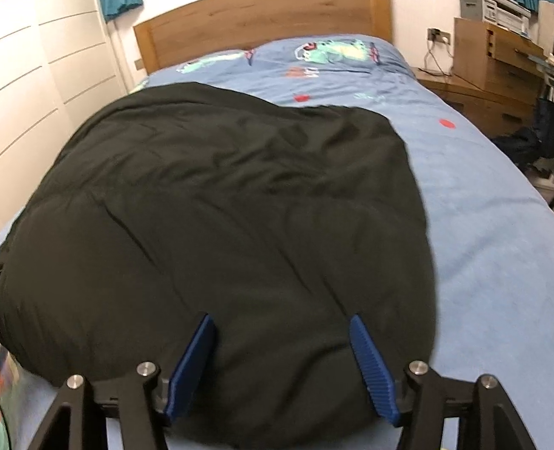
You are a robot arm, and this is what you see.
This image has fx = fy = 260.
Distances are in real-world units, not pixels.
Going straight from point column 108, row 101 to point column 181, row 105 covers 176 cm.
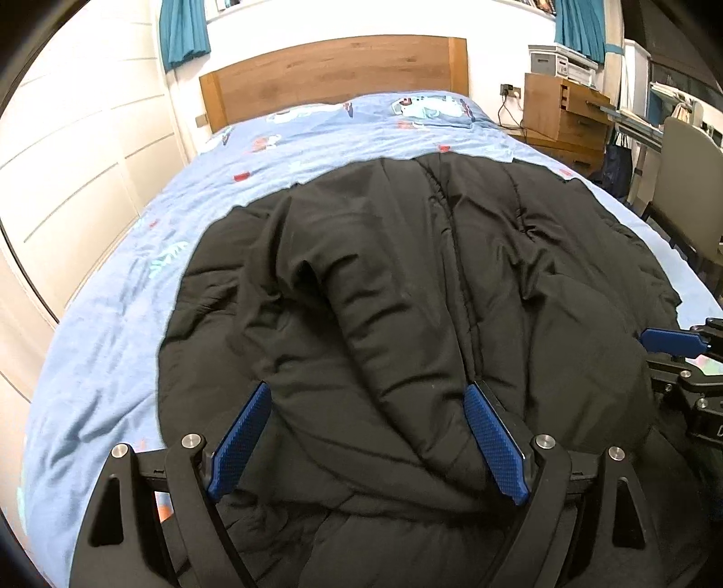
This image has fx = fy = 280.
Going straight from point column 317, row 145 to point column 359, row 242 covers 78 cm.
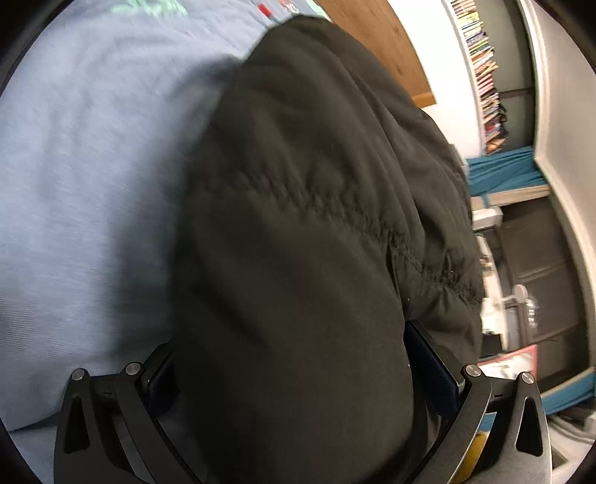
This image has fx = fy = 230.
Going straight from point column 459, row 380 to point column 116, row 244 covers 14 cm.
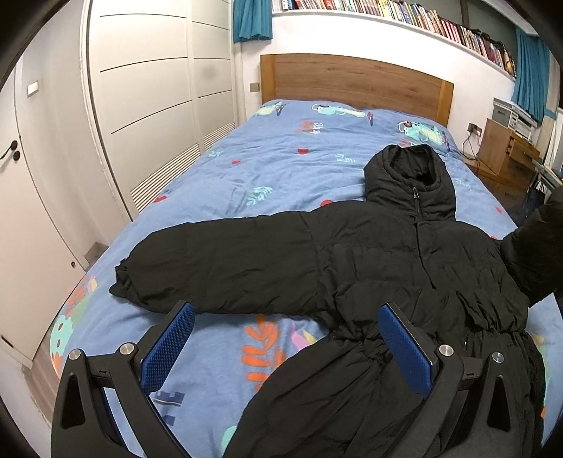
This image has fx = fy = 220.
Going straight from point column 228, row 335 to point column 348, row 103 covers 174 cm.
